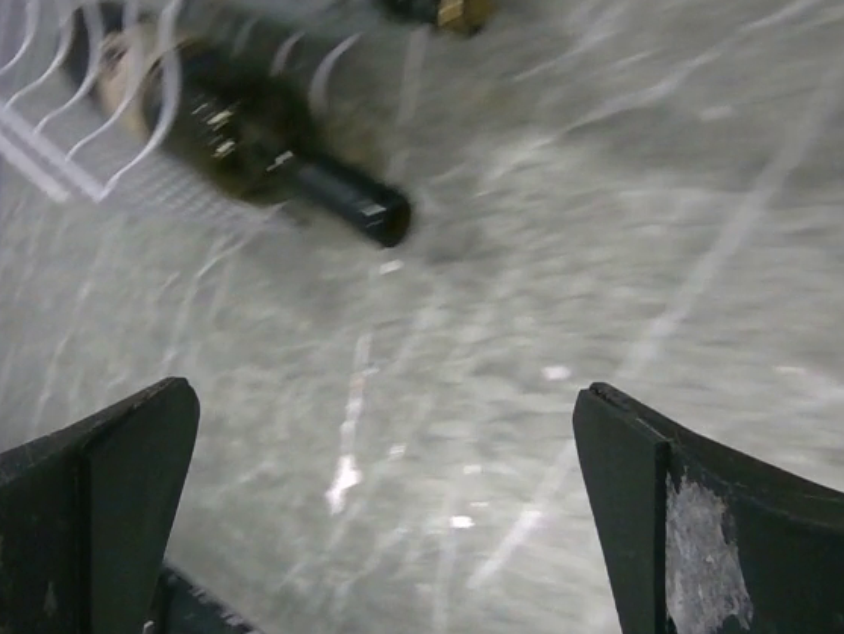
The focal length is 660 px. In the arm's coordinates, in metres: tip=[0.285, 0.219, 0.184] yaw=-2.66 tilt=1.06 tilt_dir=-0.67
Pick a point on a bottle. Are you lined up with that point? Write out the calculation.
Bottle: pixel (244, 129)
Going straight down, the gripper lands at: (631, 373)
Error right in the image ≈ -0.175 m
Error up in the image ≈ 0.125 m
Image right, in the arm's axes = (cos(yaw), sin(yaw)) = (cos(-2.66), sin(-2.66)) = (-0.886, -0.463)
Image up, in the arm's axes = (-sin(yaw), cos(yaw)) = (0.463, -0.886)
Move = error right * image right + error up * image up = -0.175 * (-0.886, -0.463) + 0.125 * (0.463, -0.886) = (0.213, -0.030) m
Target = tip + move = (0.285, 0.219) + (0.213, -0.030) = (0.498, 0.189) m
Distance to move = sqrt(0.213^2 + (-0.030)^2) = 0.215 m
Lined up (within 0.02 m)? 0.215 >= 0.02, so no
